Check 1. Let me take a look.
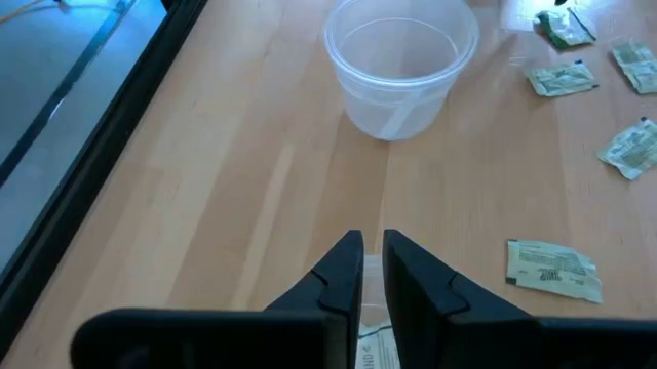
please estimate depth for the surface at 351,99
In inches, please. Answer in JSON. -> {"result_in": 10.2}
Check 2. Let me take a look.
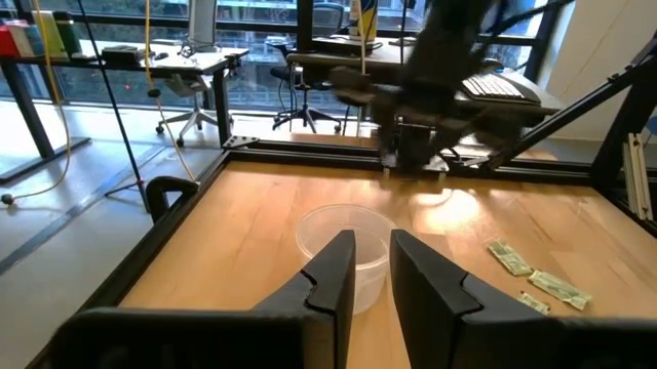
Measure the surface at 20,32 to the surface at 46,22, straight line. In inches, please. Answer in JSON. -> {"result_in": 5.6}
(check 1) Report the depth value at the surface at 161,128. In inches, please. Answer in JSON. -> {"result_in": 12.2}
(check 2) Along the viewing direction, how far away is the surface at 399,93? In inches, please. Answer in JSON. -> {"result_in": 12.6}
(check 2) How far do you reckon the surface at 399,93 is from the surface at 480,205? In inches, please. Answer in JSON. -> {"result_in": 12.9}
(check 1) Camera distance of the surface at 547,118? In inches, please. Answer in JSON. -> {"result_in": 11.5}
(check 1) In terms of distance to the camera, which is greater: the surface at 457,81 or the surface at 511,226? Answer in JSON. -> {"result": "surface at 457,81"}
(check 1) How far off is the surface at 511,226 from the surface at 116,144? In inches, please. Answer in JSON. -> {"result_in": 13.3}
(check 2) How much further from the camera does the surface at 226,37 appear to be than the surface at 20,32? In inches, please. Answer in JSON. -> {"result_in": 59.0}
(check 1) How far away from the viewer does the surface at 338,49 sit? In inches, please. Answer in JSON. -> {"result_in": 9.5}
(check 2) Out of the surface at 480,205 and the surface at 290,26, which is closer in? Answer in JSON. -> {"result": "surface at 480,205"}
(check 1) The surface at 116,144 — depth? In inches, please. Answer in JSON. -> {"result_in": 11.6}
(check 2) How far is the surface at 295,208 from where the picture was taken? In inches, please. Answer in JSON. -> {"result_in": 20.7}
